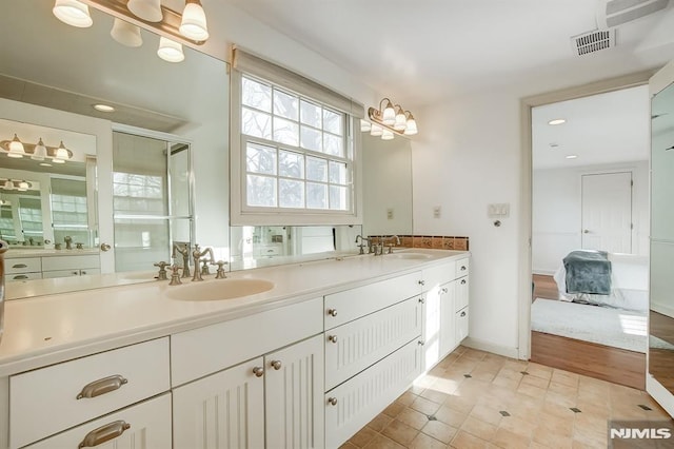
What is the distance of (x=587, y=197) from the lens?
5.98 metres

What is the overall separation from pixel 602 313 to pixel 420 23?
3.98m

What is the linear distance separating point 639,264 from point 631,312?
921mm

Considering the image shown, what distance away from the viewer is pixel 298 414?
1217 millimetres

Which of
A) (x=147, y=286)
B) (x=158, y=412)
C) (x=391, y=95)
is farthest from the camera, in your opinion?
(x=391, y=95)

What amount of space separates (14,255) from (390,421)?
1.89 meters

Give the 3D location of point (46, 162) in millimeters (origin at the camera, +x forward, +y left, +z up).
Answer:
(1135, 1092, 232)

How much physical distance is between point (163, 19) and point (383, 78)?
1.62 metres

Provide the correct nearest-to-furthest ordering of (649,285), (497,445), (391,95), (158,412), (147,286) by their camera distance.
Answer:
(158,412), (147,286), (497,445), (649,285), (391,95)

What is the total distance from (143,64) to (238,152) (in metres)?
0.56

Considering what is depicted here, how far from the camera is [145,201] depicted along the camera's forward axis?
4.46 feet

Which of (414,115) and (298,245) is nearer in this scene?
(298,245)

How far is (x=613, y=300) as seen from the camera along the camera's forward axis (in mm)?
3982

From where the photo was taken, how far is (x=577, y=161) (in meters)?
5.61

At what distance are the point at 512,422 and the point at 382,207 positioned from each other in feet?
5.77

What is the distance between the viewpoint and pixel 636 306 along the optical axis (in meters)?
3.80

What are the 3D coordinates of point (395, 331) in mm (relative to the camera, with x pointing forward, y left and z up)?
(1755, -340, -622)

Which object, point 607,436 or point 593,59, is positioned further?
point 593,59

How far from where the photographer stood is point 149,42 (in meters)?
1.34

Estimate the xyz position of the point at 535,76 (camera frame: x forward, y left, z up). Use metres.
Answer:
(2.38, -1.57, 1.17)

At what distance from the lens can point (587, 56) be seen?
6.83 ft

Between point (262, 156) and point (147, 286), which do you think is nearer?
point (147, 286)

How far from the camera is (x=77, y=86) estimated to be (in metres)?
1.17
